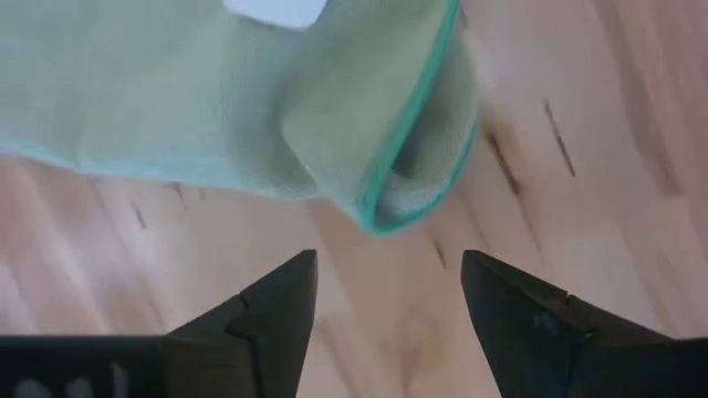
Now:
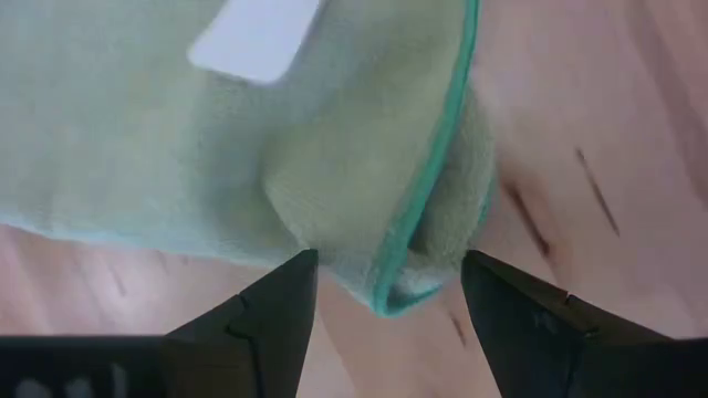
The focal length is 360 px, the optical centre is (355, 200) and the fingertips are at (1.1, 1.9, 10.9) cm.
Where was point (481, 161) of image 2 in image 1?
[466, 110]
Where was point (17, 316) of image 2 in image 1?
[39, 246]
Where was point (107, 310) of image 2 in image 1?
[128, 240]
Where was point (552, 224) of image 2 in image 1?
[522, 167]
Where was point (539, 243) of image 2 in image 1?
[510, 182]
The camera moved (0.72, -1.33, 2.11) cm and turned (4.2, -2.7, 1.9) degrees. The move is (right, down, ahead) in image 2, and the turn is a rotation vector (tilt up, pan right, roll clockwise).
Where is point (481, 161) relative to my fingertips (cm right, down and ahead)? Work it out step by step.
In image 1: (466, 110)
Lens distortion: small
Corrected for the turn = (466, 110) rotated by (-4.2, 2.7, -1.9) degrees = (480, 133)
Parallax in y = 133 - 161 = -28 px
Pixels from centre = 133 - 200 = -67 px
Depth = (focal length * move down - pixels from centre * move ahead) / parallax = (360 * (-1.33) - (-67) * 2.11) / (-28) = (-478.8 - (-141.37)) / (-28) = -337.43 / (-28) = 12.1 cm
Right of the camera = (x - centre x) * depth / focal length = (481 - 355) * 12.1 / 360 = 4.2 cm
Down from the camera = (y - centre y) * depth / focal length = (161 - 200) * 12.1 / 360 = -1.3 cm
From the fingertips = (right, down, depth) - fingertips = (4.2, -1.3, 12.1) - (1.1, 1.9, 10.9) = (3.1, -3.2, 1.2) cm
Between the fingers? no
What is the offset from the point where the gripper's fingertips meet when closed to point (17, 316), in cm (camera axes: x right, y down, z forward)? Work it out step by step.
In image 1: (39, 246)
Lens distortion: small
Corrected for the turn = (39, 246) rotated by (-4.2, 2.7, -1.9) degrees = (66, 281)
Parallax in x = 66 - 17 = 49 px
Pixels from centre = 66 - 355 = -289 px
Depth = (focal length * move right - pixels from centre * move ahead) / parallax = (360 * 0.72 - (-289) * 2.11) / 49 = (259.2 - (-609.79)) / 49 = 868.99 / 49 = 17.7 cm
Right of the camera ~ -16.8 cm
Down from the camera ~ 5.8 cm
From the fingertips = (right, down, depth) - fingertips = (-16.8, 5.8, 17.7) - (1.1, 1.9, 10.9) = (-17.9, 3.9, 6.8) cm
Between the fingers? no
